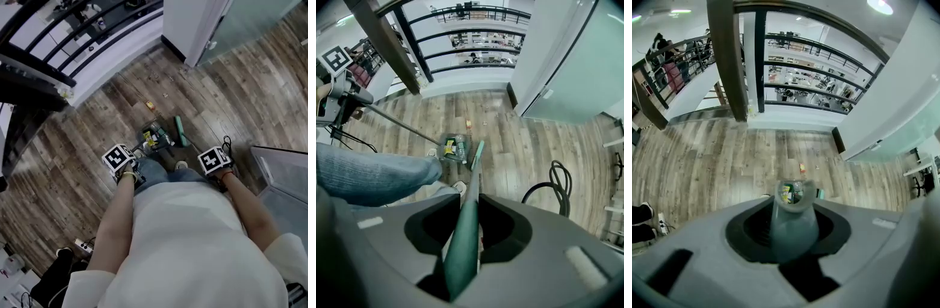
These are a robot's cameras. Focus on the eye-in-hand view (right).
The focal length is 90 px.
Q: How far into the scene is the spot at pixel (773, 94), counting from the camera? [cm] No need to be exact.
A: It's 270 cm away.
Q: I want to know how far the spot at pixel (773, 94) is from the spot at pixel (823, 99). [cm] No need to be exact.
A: 397 cm or so.
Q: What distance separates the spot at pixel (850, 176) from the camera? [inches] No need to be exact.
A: 37 in or so.
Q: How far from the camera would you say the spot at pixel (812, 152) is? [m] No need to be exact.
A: 0.97 m.
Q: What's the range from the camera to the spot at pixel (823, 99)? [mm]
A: 5058 mm from the camera.
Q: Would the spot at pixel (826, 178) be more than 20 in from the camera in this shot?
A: Yes
